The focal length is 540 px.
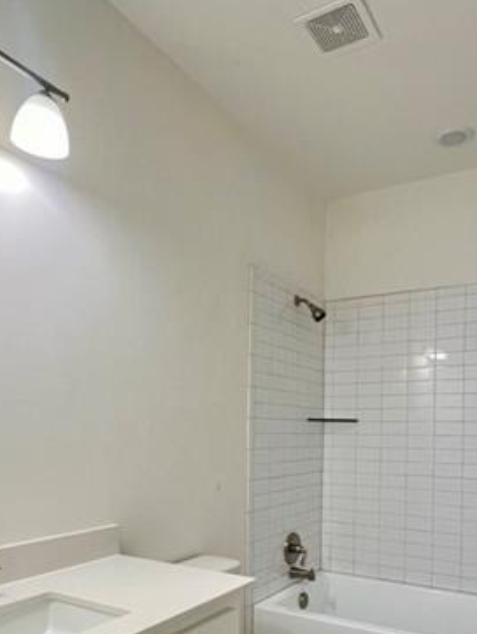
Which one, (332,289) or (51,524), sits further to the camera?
(332,289)

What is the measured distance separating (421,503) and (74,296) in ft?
6.57

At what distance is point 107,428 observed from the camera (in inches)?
64.6

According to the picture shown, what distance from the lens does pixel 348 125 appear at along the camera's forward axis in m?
2.49

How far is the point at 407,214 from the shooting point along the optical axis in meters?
2.96

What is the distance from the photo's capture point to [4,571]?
125 centimetres

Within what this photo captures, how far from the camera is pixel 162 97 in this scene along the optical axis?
2091 mm

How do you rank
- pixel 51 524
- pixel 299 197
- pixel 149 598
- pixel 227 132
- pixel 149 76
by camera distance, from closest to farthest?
pixel 149 598
pixel 51 524
pixel 149 76
pixel 227 132
pixel 299 197

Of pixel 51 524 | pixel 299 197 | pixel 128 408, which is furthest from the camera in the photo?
pixel 299 197

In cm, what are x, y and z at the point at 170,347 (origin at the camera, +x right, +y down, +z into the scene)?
(-23, 13, 194)

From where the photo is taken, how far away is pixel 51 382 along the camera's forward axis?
1500 mm

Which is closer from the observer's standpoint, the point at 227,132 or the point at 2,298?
the point at 2,298

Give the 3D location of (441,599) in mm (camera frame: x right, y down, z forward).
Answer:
(1010, 1410, 2389)

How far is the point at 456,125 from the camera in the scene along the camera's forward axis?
2.45 m

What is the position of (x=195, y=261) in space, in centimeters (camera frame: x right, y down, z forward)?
(-15, -17, 213)

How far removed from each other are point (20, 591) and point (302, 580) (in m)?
1.69

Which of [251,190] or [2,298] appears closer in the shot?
[2,298]

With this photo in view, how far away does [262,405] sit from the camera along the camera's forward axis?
7.96 feet

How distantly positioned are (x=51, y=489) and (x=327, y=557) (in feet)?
6.27

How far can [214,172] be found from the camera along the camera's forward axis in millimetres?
2326

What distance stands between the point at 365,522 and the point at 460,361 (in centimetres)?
99

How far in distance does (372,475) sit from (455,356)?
2.48ft

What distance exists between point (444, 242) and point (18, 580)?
2457 mm
